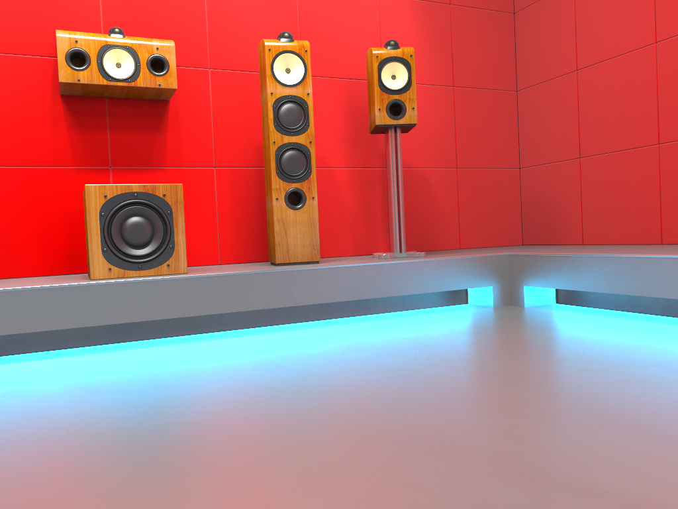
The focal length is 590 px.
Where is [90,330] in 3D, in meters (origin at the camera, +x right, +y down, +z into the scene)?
(-0.94, 0.29, 2.23)

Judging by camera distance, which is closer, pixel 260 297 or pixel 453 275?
pixel 260 297

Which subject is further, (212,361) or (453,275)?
(453,275)

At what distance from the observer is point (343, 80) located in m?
3.30

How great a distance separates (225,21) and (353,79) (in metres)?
0.76

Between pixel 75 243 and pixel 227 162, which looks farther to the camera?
pixel 227 162

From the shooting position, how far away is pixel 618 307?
8.17ft

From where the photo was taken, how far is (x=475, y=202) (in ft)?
12.1

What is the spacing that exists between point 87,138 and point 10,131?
0.32 metres

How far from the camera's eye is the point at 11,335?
83.5 inches

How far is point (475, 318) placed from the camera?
246 centimetres

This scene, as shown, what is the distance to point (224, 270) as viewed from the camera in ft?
8.04

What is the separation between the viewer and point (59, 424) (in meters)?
1.26

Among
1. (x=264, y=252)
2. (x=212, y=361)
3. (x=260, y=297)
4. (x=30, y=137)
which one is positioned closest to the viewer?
(x=212, y=361)

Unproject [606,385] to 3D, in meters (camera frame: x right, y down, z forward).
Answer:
(0.62, 0.30, 1.36)

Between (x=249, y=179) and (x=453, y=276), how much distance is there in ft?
3.88

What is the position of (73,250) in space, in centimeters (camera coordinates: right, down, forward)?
(-124, -2, 274)

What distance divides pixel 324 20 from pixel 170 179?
4.06 feet

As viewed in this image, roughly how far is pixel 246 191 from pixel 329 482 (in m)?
2.33

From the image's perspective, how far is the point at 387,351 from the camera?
6.12 ft

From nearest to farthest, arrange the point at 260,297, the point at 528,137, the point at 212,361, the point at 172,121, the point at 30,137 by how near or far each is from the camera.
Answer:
the point at 212,361 < the point at 260,297 < the point at 30,137 < the point at 172,121 < the point at 528,137

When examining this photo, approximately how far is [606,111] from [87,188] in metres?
2.66

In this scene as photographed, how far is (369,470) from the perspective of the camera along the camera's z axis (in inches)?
36.9
